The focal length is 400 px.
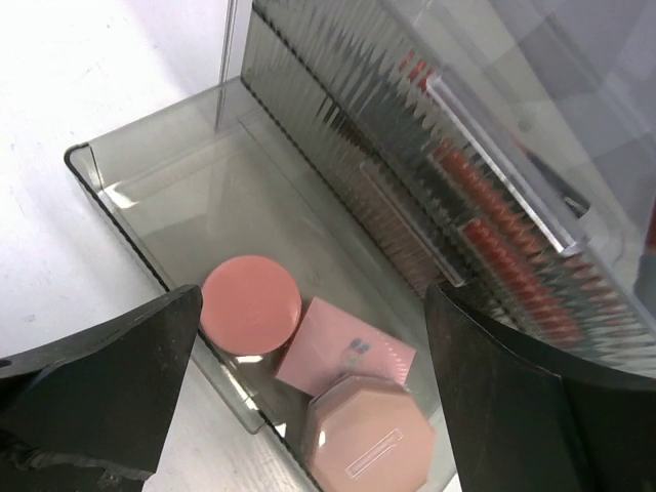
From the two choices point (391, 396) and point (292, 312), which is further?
point (292, 312)

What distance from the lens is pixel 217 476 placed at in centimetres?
21.1

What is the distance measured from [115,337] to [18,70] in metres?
0.233

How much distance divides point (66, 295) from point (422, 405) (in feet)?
0.724

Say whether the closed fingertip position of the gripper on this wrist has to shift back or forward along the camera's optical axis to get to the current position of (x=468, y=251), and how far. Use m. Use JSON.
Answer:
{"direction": "forward", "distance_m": 0.020}

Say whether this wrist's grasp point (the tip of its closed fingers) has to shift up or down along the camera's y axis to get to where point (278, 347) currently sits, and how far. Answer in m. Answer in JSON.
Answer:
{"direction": "down", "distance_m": 0.036}

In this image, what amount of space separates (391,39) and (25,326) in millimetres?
217

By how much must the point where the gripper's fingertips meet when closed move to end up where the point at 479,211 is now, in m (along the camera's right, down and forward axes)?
(0.065, -0.032, 0.005)

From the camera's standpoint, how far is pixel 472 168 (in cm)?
14.5

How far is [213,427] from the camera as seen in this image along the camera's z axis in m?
0.217

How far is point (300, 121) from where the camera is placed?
20.2cm

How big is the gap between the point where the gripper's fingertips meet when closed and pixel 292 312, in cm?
7.9

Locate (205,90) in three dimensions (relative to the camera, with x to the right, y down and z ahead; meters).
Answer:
(-0.083, -0.109, 0.270)

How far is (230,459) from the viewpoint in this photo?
216mm

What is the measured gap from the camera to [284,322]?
223mm

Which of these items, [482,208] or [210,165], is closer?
[482,208]

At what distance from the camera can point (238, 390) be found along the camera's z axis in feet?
0.744

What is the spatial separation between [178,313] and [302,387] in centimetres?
11.6

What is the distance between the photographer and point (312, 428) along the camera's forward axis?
0.196 m

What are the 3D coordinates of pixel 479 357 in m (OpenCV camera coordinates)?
(0.036, 0.025, 0.096)

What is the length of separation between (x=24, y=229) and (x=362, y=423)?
0.206 metres

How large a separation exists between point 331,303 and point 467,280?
103mm

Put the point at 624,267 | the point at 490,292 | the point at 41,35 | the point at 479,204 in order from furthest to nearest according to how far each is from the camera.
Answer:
the point at 41,35
the point at 624,267
the point at 490,292
the point at 479,204

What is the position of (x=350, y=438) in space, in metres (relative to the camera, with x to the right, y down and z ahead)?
(0.011, 0.091, 0.196)

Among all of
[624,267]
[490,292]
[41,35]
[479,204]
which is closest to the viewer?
[479,204]

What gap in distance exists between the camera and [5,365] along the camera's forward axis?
7.6 cm

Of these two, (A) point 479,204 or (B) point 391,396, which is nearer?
(A) point 479,204
